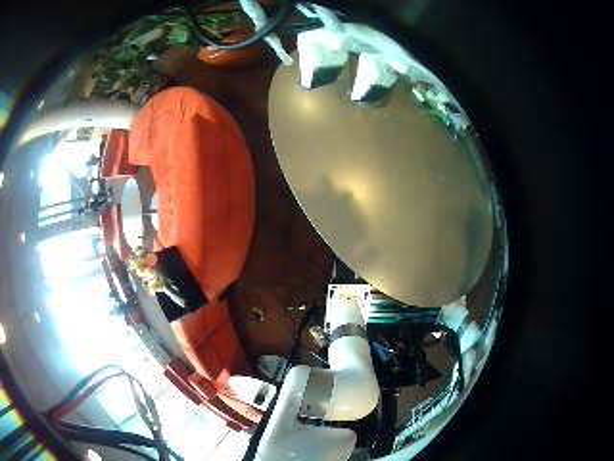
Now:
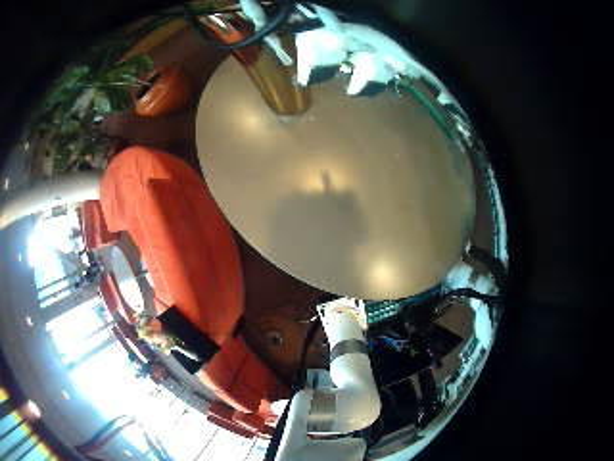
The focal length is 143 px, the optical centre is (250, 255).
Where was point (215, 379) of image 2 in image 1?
[188, 334]
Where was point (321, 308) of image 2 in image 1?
[331, 288]
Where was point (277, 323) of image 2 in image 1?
[264, 301]
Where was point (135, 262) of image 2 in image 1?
[146, 199]
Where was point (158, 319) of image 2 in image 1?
[155, 255]
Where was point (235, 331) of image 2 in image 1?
[222, 294]
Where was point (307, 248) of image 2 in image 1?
[348, 218]
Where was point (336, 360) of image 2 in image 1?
[338, 341]
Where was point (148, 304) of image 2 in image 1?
[147, 243]
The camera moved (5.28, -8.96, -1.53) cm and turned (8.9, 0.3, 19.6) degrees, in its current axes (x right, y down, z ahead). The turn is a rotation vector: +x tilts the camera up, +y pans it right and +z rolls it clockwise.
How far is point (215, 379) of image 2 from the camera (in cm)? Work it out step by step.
Match in image 1: (188, 334)
Lens distortion: too large to triangulate
Depth by eye ≈ 97.8 cm
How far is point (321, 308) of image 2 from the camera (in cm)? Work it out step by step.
Match in image 1: (331, 288)
Lens distortion: too large to triangulate
Depth by eye ≈ 37.9 cm
